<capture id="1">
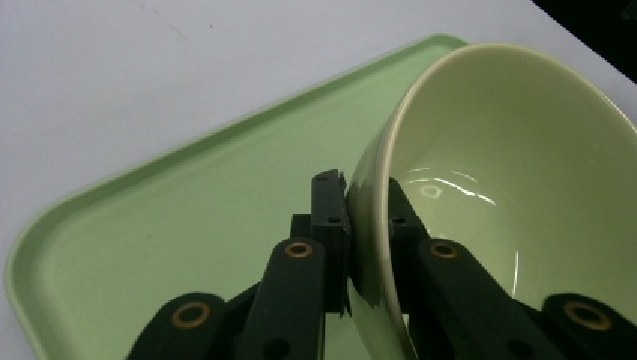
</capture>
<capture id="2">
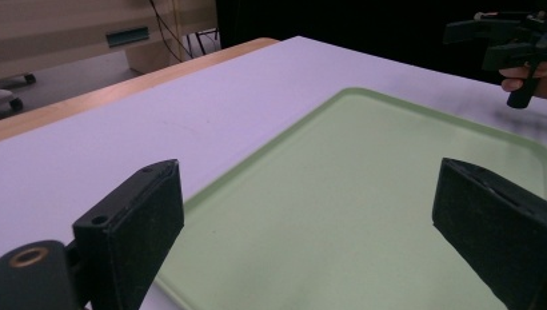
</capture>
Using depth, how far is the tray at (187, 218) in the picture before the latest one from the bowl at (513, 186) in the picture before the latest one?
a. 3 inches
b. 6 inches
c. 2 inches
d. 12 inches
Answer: b.
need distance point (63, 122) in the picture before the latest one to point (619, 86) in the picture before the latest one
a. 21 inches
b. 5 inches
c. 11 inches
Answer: a.
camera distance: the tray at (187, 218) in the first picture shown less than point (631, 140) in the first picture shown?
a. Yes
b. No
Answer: b.
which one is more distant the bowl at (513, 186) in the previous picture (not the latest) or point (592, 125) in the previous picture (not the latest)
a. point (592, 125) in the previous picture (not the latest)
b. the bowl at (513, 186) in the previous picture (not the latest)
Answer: b.
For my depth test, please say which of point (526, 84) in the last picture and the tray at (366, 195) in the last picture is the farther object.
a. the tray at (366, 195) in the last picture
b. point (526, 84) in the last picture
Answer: b.
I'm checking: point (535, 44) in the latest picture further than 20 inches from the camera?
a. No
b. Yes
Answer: a.
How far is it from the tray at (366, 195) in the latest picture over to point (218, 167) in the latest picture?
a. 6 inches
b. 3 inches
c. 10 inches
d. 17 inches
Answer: a.
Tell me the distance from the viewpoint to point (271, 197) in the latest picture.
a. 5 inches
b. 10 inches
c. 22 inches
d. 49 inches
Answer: b.
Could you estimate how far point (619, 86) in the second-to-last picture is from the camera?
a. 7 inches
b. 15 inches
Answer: b.
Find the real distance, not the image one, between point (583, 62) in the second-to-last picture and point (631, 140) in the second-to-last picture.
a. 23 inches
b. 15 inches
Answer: b.
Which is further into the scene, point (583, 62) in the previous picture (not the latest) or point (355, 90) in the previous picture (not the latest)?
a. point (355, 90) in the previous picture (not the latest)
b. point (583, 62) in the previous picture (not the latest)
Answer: b.
